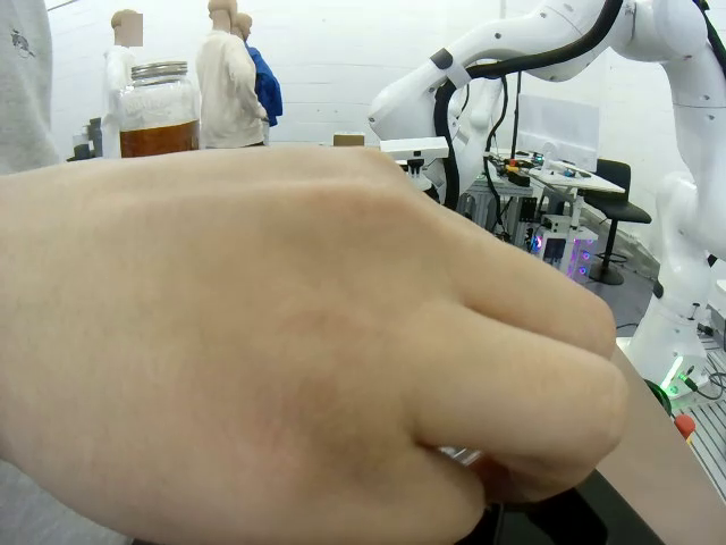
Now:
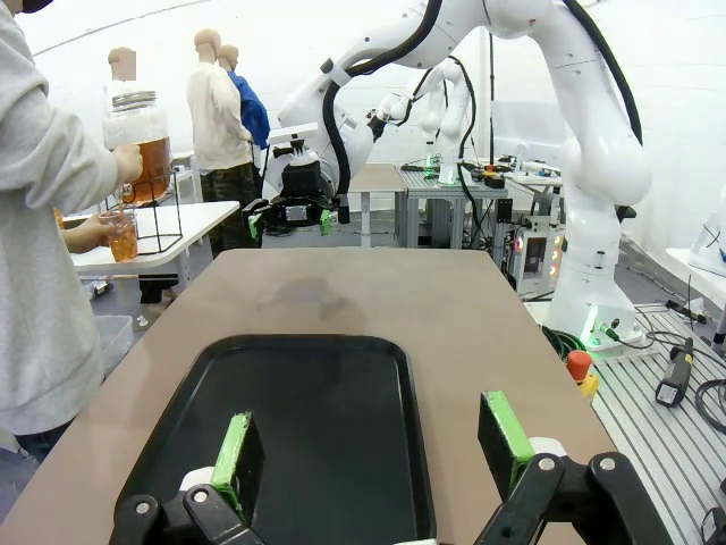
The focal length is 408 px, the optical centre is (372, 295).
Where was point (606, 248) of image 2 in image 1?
[701, 299]
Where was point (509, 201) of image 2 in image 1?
[534, 200]
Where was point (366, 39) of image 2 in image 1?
[497, 35]
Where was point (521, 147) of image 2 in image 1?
[549, 145]
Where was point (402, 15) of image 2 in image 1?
[540, 13]
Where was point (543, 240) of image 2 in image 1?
[562, 241]
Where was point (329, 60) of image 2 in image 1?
[445, 52]
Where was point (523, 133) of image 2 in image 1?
[553, 131]
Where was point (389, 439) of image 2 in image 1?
out of view
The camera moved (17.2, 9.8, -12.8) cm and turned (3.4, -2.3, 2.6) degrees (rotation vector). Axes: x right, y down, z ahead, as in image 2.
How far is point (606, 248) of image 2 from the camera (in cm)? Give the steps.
Match in image 1: (701, 299)
Lens distortion: too large to triangulate
Estimated depth ≈ 65.4 cm
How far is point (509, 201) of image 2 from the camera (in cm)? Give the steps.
Match in image 1: (534, 200)
Lens distortion: too large to triangulate
Estimated depth ≈ 228.5 cm
